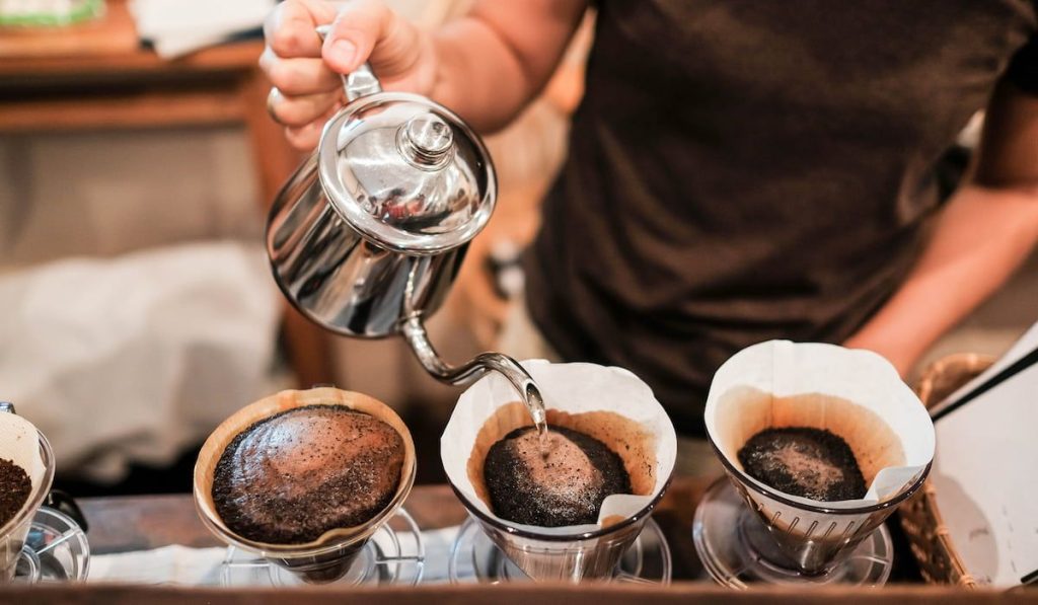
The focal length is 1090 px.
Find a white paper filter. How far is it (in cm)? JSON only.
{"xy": [571, 400], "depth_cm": 55.1}
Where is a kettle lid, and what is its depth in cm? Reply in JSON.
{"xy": [406, 172], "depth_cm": 53.6}
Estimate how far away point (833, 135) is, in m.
0.709
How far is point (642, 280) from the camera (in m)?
0.795
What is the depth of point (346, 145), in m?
0.540
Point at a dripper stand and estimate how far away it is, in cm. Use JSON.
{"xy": [503, 571], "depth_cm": 56.1}
